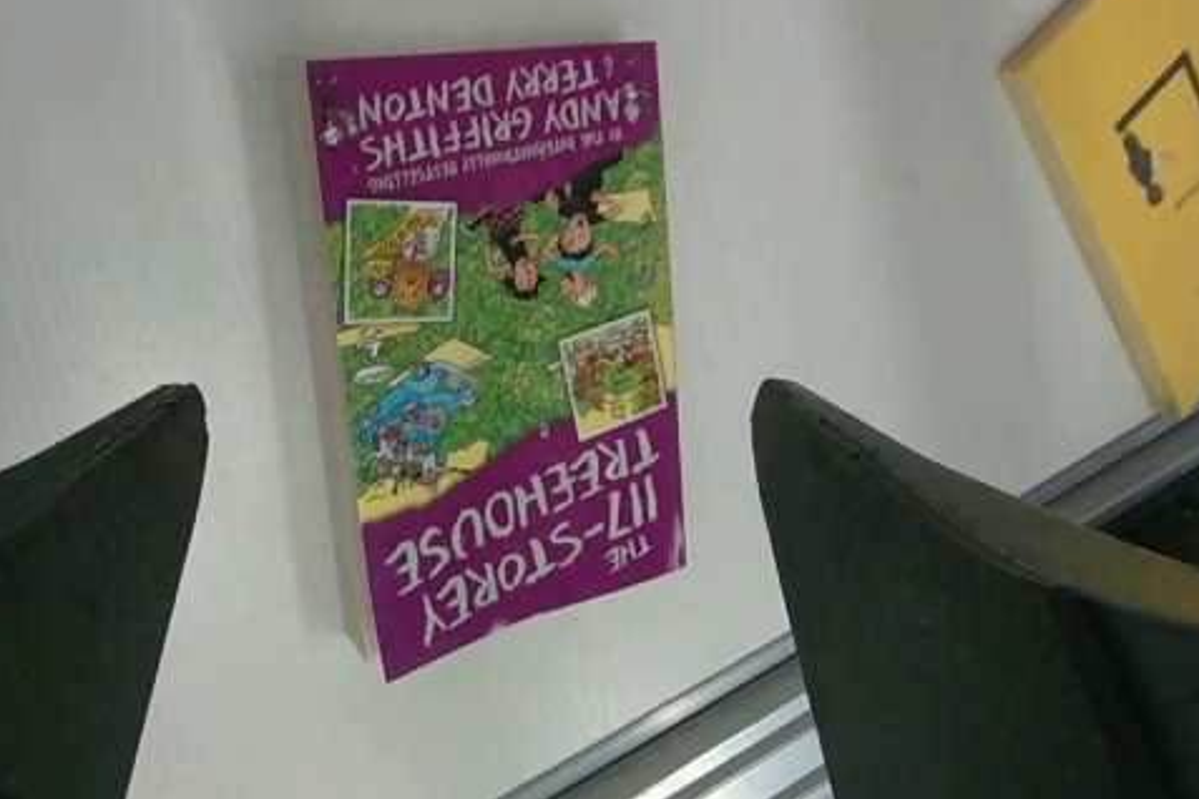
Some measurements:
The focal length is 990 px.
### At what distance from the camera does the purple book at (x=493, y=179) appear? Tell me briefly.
12.6 in, roughly.

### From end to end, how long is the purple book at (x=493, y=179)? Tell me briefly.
Probably 7.6 in.

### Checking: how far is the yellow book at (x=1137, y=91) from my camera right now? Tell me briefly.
About 18.0 in from the camera.

